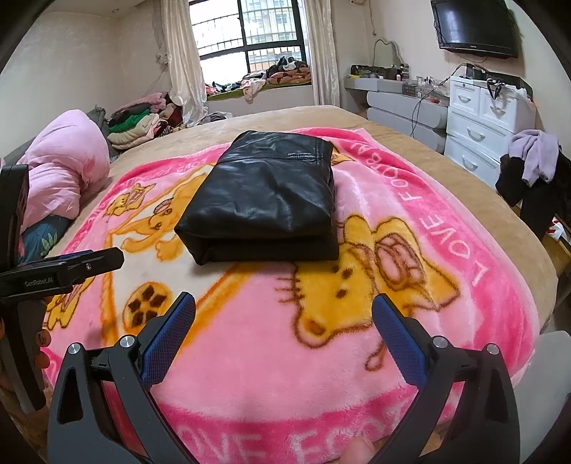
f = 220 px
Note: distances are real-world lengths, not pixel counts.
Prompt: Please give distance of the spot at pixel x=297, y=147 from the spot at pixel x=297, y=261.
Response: around 19.7 cm

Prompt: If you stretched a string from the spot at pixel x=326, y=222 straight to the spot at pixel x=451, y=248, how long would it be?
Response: around 19.0 cm

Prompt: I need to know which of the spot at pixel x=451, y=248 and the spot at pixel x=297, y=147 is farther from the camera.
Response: the spot at pixel x=297, y=147

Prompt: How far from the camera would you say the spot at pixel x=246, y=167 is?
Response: around 32.2 cm

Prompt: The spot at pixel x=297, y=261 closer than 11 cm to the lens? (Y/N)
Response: N

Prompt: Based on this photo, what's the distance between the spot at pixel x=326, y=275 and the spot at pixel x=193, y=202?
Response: around 19.8 cm

